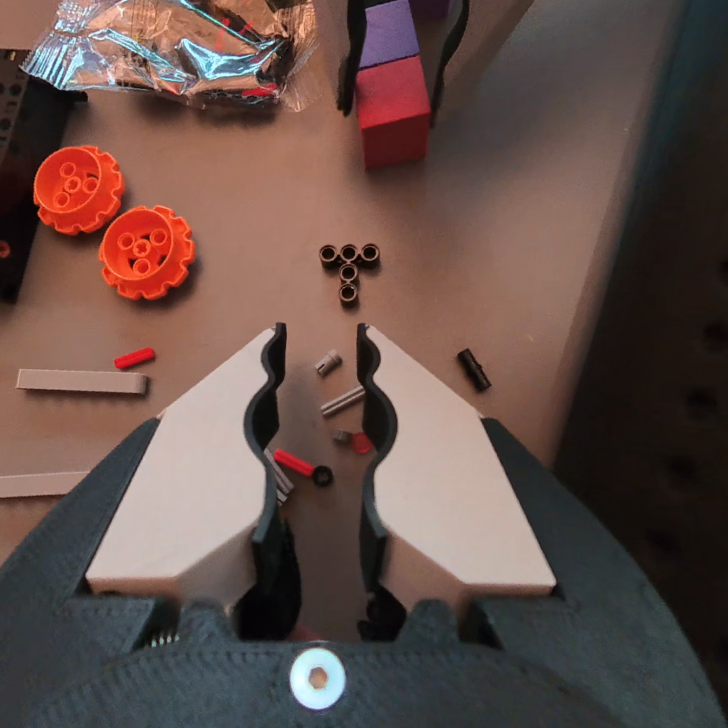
Input: Okay, how far behind the spot at pixel (439,469) does the spot at pixel (38,35) sit? (Unit: cm)
Output: 12.2 cm.
Input: Find the real distance, not the image one, between the spot at pixel (306,348) and the spot at pixel (413,87). (Unit: cm)
Output: 10.2 cm.
Input: How far is the spot at pixel (522,310) located from the spot at pixel (582,358)? (Unit: cm)
Output: 2.7 cm.
